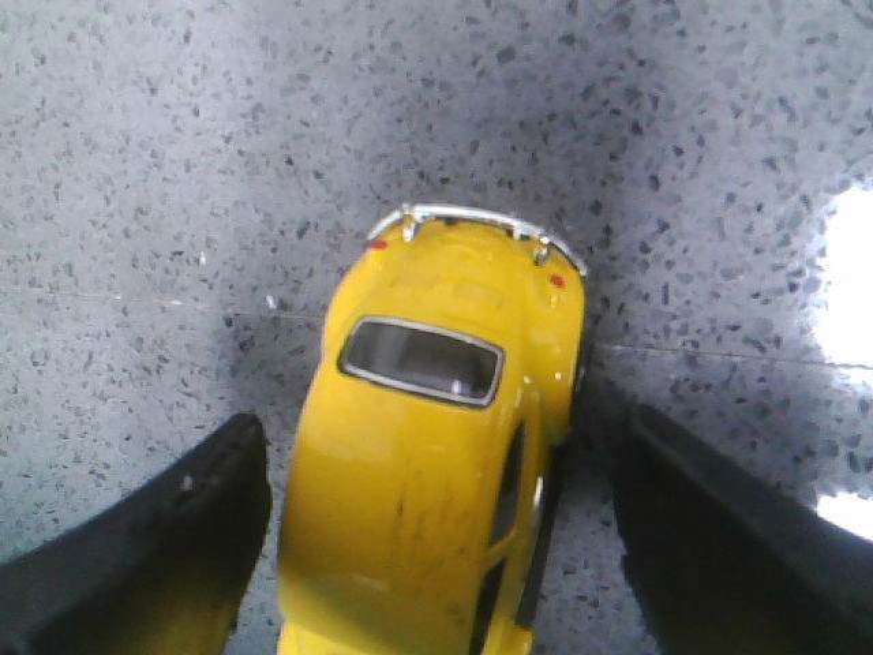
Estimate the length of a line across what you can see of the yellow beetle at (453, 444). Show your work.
Real size ≈ 4.2 cm
Endpoints: (300, 417), (550, 462)
Size in the image = √((550 − 300)² + (462 − 417)²) = 254 px
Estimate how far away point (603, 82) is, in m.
0.12
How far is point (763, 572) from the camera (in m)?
0.07
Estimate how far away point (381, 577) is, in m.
0.10
